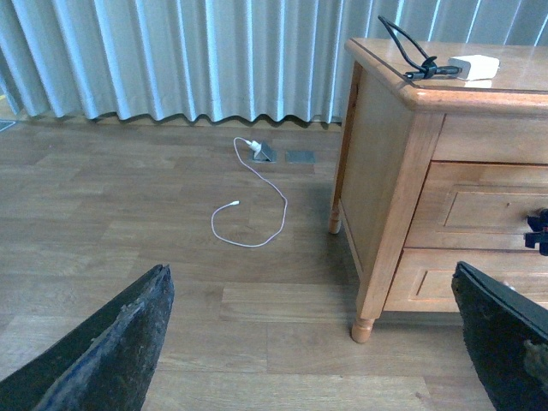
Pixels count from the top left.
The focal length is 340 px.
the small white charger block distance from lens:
40.9 cm
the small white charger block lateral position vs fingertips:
23.9 cm to the right
